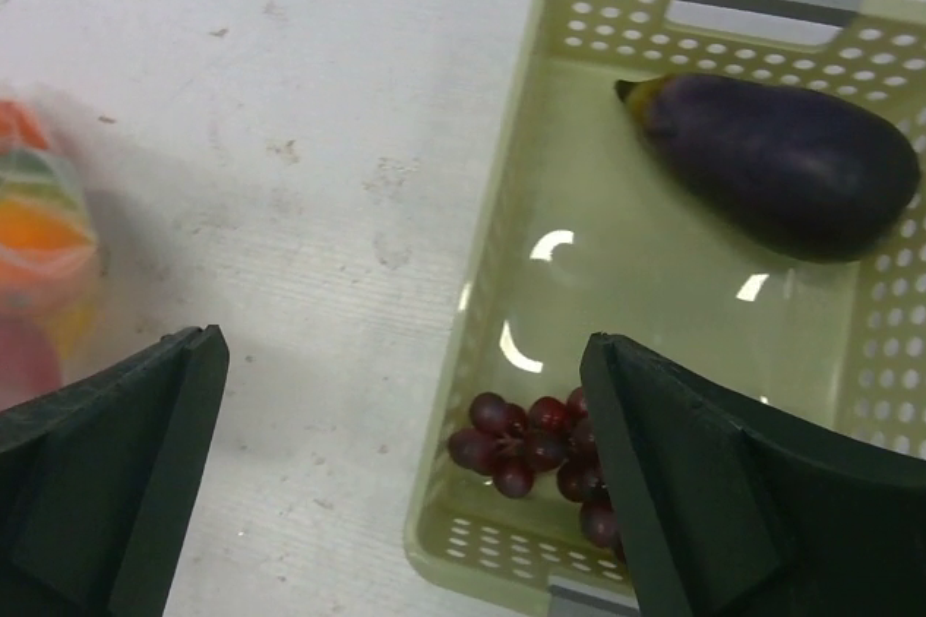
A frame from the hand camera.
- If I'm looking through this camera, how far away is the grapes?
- Approx. 30.7 cm.
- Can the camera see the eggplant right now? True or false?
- True.
